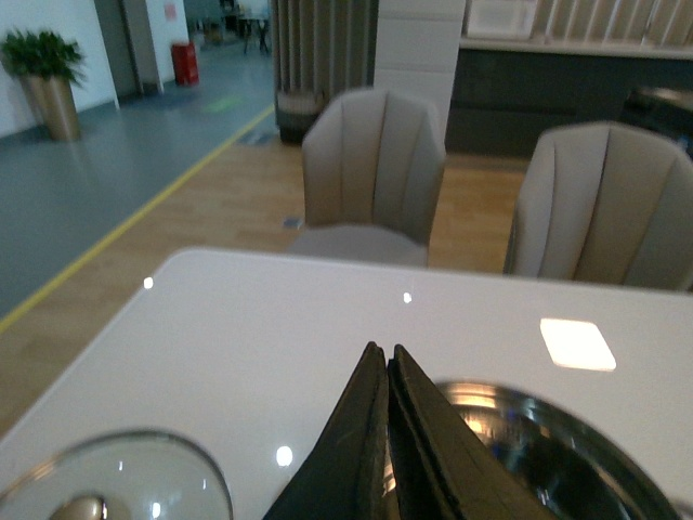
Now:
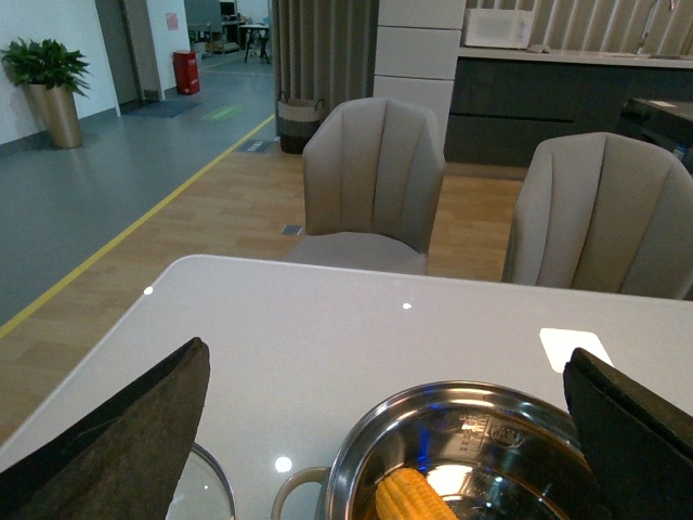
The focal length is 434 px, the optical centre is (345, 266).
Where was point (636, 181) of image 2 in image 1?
[639, 173]
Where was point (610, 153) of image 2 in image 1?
[613, 143]
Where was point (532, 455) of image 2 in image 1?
[536, 457]
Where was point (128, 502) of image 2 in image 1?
on the gripper
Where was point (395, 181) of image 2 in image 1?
[396, 173]
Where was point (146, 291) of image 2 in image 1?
[146, 285]
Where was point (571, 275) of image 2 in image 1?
[573, 266]
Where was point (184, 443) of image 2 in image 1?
on the gripper
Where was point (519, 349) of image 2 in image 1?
[521, 344]
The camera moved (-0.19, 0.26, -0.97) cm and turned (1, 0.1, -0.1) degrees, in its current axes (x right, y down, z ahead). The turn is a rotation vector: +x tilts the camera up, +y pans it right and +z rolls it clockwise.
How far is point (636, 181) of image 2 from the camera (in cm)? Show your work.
In image 1: (639, 173)
Lens distortion: small
Corrected for the turn = (639, 173) rotated by (-1, -0.1, 0.1) degrees = (637, 182)
Parallax in x = 637 - 636 = 1 px, too small to triangulate
Depth by eye ≈ 103.1 cm
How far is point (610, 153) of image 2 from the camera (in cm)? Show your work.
In image 1: (613, 143)
Lens distortion: small
Corrected for the turn = (613, 143) rotated by (-1, -0.1, 0.1) degrees = (611, 152)
Parallax in x = 611 - 610 = 1 px, too small to triangulate
Depth by eye ≈ 103.9 cm
